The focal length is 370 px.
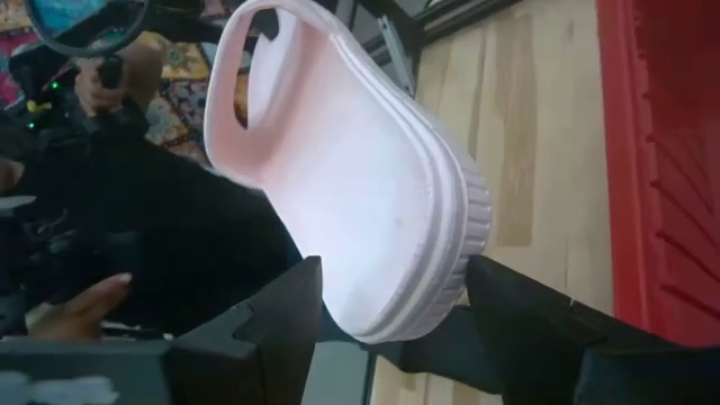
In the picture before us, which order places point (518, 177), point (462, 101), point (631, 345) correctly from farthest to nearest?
point (462, 101), point (518, 177), point (631, 345)

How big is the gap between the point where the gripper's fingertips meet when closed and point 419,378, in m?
0.484

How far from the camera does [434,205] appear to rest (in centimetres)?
10.4

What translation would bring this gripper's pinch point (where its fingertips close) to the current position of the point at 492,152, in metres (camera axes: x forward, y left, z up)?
(0.453, -0.192, 0.099)

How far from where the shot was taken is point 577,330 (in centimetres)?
6.2

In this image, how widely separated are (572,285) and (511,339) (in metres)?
0.403

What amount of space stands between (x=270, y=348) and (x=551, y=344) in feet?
0.166

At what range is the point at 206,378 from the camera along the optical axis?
4.2cm

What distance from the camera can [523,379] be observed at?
0.250 ft

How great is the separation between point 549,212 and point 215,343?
0.487 m

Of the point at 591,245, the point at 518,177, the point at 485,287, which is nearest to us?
the point at 485,287

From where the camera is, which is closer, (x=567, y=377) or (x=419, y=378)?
(x=567, y=377)

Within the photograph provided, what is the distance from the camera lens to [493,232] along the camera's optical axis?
1.694 ft

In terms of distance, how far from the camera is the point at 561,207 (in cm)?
45.6

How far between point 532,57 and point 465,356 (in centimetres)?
45.2

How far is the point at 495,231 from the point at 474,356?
0.176m

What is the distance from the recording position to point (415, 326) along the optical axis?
11.6cm

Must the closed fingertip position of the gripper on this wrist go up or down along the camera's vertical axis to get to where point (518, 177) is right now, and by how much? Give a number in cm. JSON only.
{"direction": "up", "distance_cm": 5.8}

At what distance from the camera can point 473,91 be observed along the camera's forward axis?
63.3 cm

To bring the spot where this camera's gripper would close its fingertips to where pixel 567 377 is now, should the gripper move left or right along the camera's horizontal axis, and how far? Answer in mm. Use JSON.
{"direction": "right", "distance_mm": 25}

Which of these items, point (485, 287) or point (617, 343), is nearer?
point (617, 343)

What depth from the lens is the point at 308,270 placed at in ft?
0.300

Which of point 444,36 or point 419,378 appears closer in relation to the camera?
point 419,378

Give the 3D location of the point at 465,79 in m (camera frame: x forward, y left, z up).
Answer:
(0.656, -0.188, 0.226)

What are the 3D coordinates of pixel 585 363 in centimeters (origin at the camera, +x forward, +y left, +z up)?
(5.8, -3.6, -2.6)

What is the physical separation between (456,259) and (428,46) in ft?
2.239

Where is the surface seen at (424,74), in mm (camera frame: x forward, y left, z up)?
(701, -123, 250)
